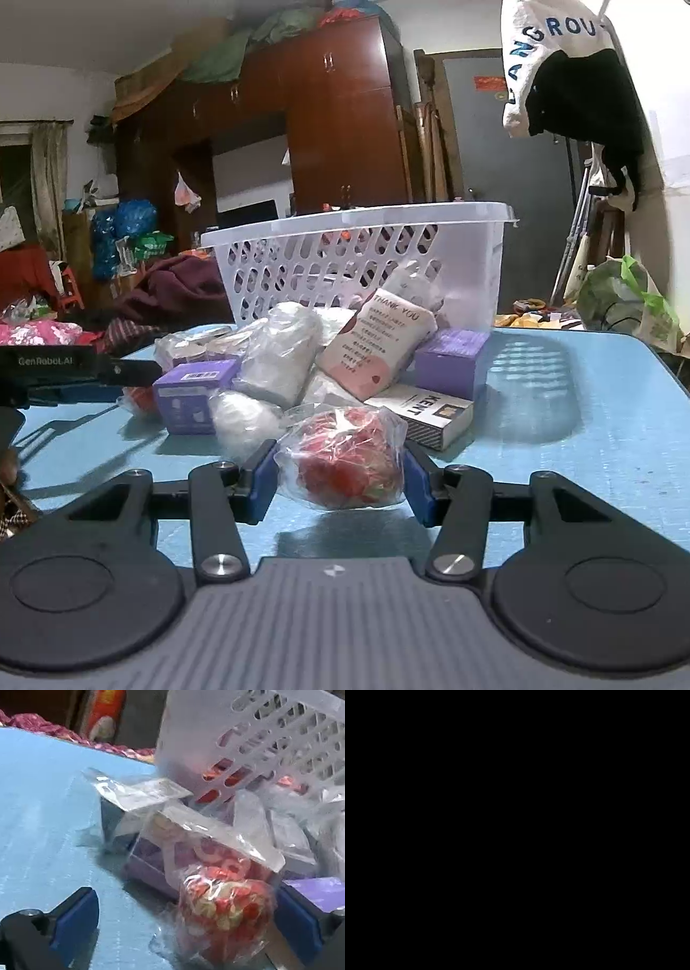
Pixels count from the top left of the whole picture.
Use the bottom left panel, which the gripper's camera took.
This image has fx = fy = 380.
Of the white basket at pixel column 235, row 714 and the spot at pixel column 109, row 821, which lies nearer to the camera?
the spot at pixel column 109, row 821
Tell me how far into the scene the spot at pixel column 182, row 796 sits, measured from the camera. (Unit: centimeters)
24.3 centimeters
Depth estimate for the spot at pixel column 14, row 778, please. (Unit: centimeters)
26.3 centimeters
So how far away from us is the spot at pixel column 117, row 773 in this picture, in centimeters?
33.8 centimeters
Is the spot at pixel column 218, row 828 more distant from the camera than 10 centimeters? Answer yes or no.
yes
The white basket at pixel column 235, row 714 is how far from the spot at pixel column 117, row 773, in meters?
0.137 meters
